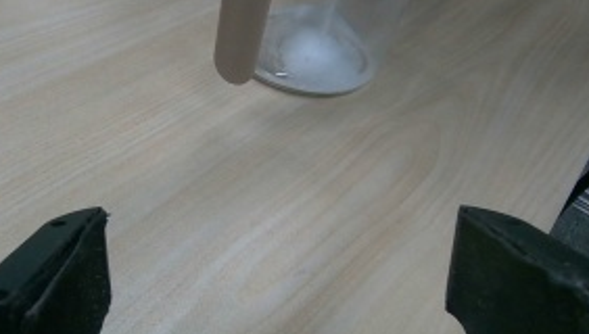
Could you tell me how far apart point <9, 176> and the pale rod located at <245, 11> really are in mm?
100 mm

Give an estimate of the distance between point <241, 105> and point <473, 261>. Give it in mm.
135 mm

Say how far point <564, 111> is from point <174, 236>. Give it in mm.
214 mm

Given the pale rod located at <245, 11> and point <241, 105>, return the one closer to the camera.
the pale rod located at <245, 11>

